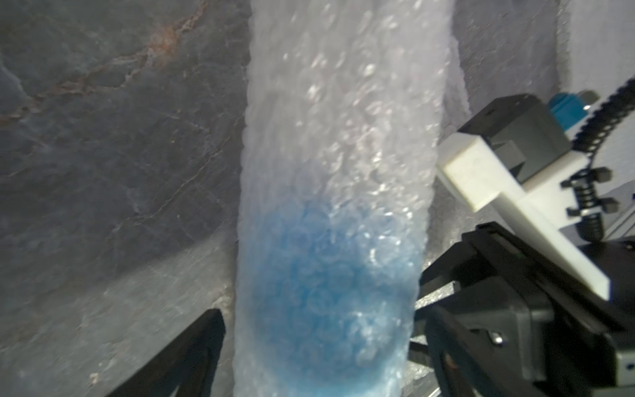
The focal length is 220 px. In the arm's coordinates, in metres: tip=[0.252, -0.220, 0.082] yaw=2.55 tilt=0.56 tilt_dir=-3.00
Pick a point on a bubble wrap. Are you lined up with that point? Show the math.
Bubble wrap: pixel (347, 68)
Spot straight below the gripper: (280, 263)
Error right in the picture ≈ -0.002 m
Error up in the picture ≈ 0.087 m
Picture right, in the arm's axes = (cos(yaw), sin(yaw)) = (cos(2.55), sin(2.55)) = (-0.830, 0.558)
Picture up, in the arm's axes = (-sin(yaw), cos(yaw)) = (-0.558, -0.830)
Move = error right × picture right + error up × picture up = -0.002 × (-0.830, 0.558) + 0.087 × (-0.558, -0.830) = (-0.047, -0.073) m
Target = tip + move = (0.252, -0.220) + (-0.047, -0.073) = (0.205, -0.293) m
Length of the move = √((-0.047)² + (-0.073)²) = 0.087 m
Lined up (within 0.02 m)? 0.087 ≥ 0.02, so no
